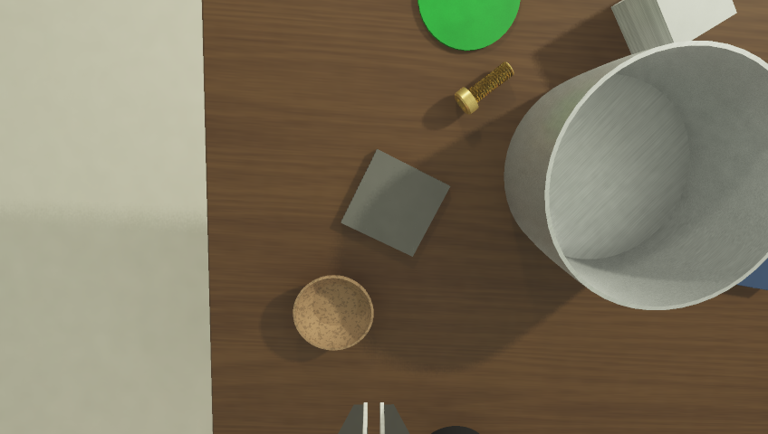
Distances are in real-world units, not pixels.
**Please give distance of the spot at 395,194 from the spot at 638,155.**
9.8 inches.

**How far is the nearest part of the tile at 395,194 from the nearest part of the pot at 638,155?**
2.2 inches.

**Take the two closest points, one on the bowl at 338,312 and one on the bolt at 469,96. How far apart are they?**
7.7 inches.

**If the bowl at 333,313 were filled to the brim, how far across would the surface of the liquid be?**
3.0 inches.

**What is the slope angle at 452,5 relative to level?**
0 deg.

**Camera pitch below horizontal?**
78 deg.

